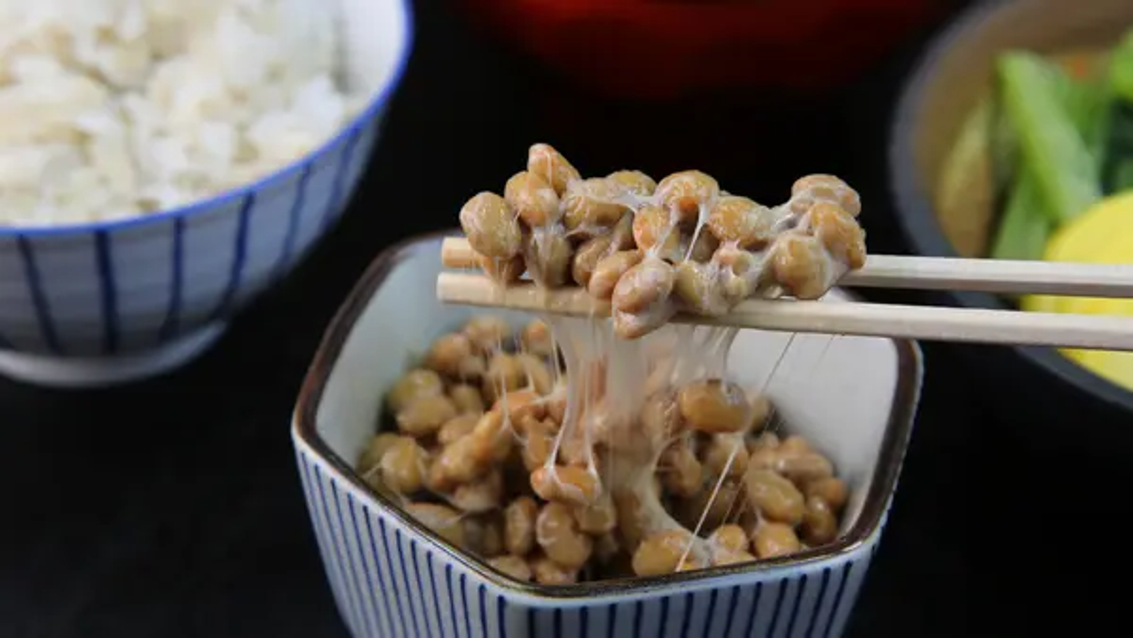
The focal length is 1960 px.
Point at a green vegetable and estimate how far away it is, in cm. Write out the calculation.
Location: (1048, 136)
Endpoints: (1018, 53), (1079, 214)
Span in pixels = sqrt((1079 - 1018)^2 + (214 - 53)^2) = 172 px
Actual span: about 4.0 cm
Distance from the camera = focal length * actual span / span in pixels = 1960 * 4.0 / 172 = 45.6 cm
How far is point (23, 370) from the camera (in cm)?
41.7
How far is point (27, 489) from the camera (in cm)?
40.2
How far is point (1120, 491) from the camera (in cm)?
37.7
